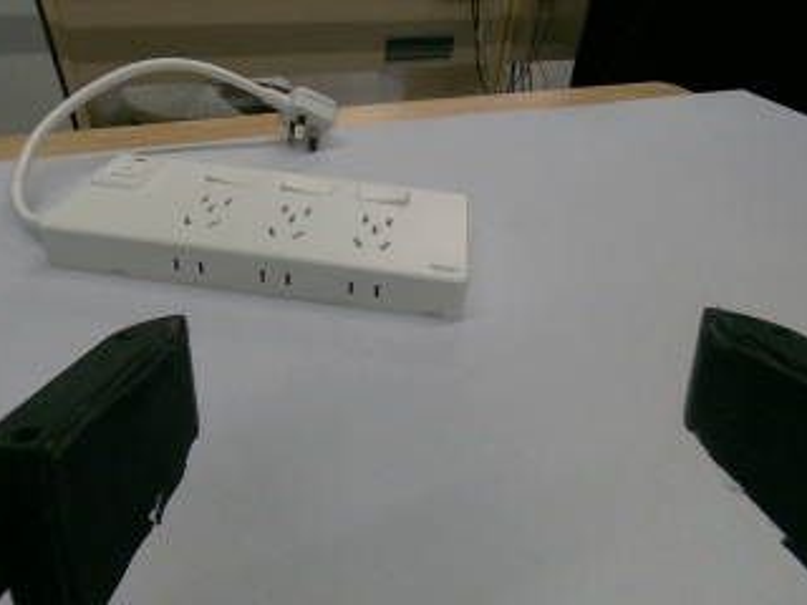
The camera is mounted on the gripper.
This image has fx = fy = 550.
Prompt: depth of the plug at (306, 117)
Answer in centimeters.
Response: 39.6 cm

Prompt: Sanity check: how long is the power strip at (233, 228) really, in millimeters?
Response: 211 mm

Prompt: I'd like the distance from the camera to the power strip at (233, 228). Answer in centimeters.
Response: 27.8 cm

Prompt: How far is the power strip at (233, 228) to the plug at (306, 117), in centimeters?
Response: 15.3 cm

